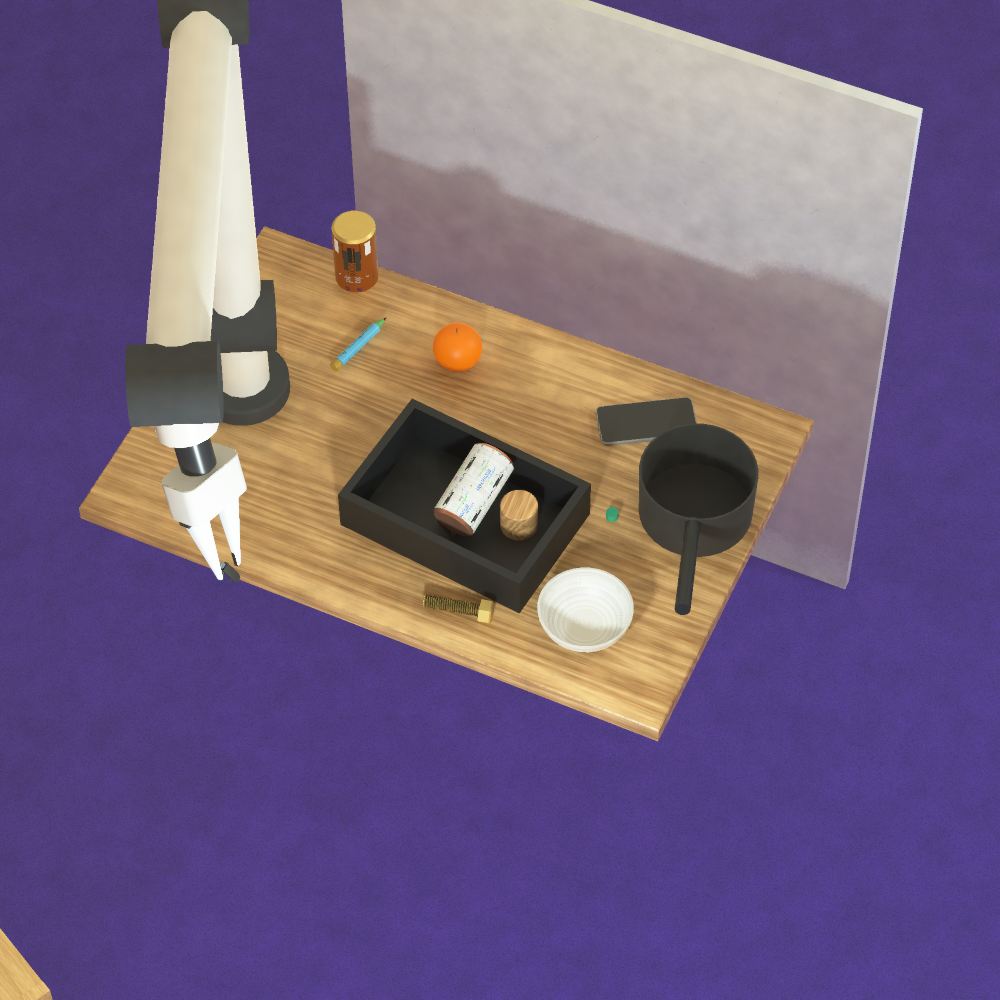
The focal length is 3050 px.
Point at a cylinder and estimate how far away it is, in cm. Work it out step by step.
Position in the image: (519, 515)
Endpoints: (519, 490), (519, 539)
Apparent size = 539 - 490 = 49 px
Physical size ≈ 7.0 cm
Depth = focal length · physical size / apparent size = 3050 · 7.0 / 49 = 435.7 cm
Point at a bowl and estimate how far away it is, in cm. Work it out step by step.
Position in the image: (585, 609)
Endpoints: (537, 610), (633, 610)
Apparent size = 633 - 537 = 96 px
Physical size ≈ 13.5 cm
Depth = focal length · physical size / apparent size = 3050 · 13.5 / 96 = 428.9 cm
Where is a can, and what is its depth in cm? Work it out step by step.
Position in the image: (355, 251)
Endpoints: (352, 211), (357, 292)
Apparent size = √((357 - 352)² + (292 - 211)²) = 81 px
Physical size ≈ 12.9 cm
Depth = focal length · physical size / apparent size = 3050 · 12.9 / 81 = 485.7 cm
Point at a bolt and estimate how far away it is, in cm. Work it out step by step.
Position in the image: (462, 607)
Endpoints: (423, 599), (493, 612)
Apparent size = √((493 - 423)² + (612 - 599)²) = 71 px
Physical size ≈ 10.2 cm
Depth = focal length · physical size / apparent size = 3050 · 10.2 / 71 = 438.2 cm
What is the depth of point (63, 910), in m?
5.02
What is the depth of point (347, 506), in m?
4.35
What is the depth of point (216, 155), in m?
3.90
